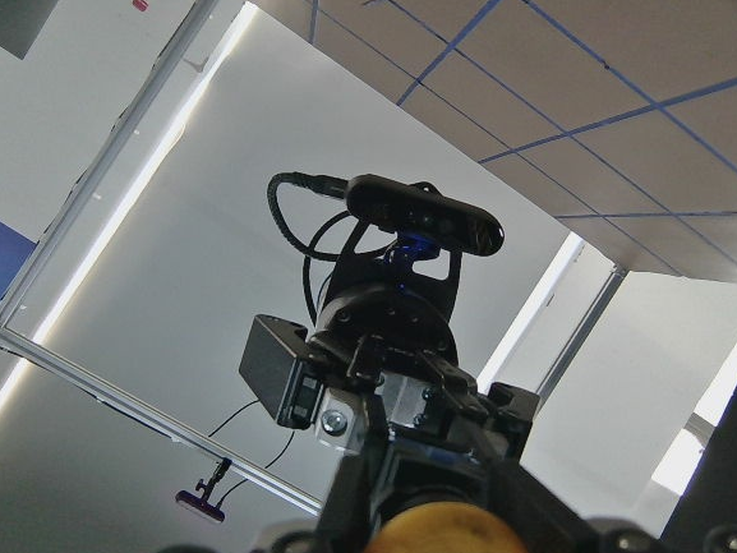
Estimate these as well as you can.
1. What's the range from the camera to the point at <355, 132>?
2.53m
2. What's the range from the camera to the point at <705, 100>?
0.65m
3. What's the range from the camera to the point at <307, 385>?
0.21m
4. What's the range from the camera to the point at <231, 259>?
2.52m
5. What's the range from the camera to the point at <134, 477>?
2.52m
